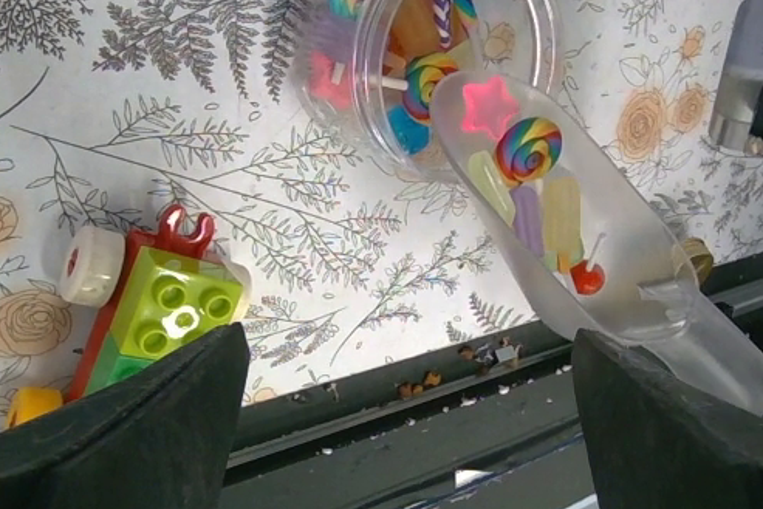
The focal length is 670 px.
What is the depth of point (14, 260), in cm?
22.7
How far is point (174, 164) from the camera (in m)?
0.245
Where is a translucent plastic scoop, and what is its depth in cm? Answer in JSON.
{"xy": [598, 262], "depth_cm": 23.9}
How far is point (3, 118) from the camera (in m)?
0.211
